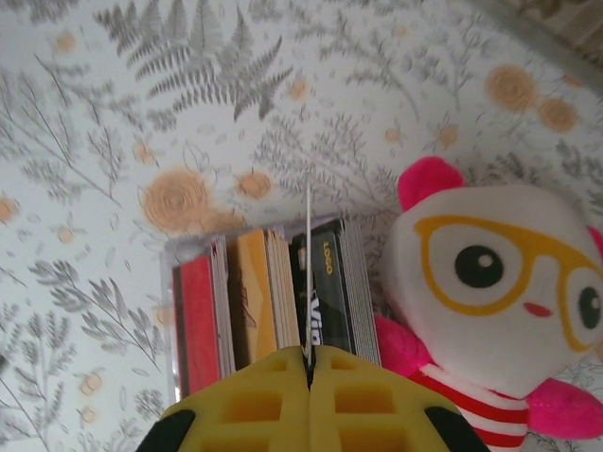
Query: What's the distance to the pink-and-white plush toy located at (490, 283) from the camera position? Reply in plain English.
Result: Its depth is about 17.3 cm.
Query: What's the distance to the point at (185, 257) from the camera position? Reply in plain English.
Result: Its depth is about 25.1 cm.
Query: What's the distance to the point at (554, 199) from the camera position? Reply in plain English.
Result: Its depth is about 18.7 cm.
Query: What's the distance to the point at (73, 271) from the camera position? Reply in plain English.
Result: Its depth is about 24.8 cm.
Query: What's the distance to the point at (252, 165) from the camera position? Reply in plain English.
Result: Its depth is about 26.6 cm.
Query: What's the distance to the point at (338, 321) from the camera position? Reply in plain English.
Result: Its depth is about 17.7 cm.
Query: What depth does the camera see the point at (35, 139) at? Reply in plain English.
Result: It's 26.4 cm away.
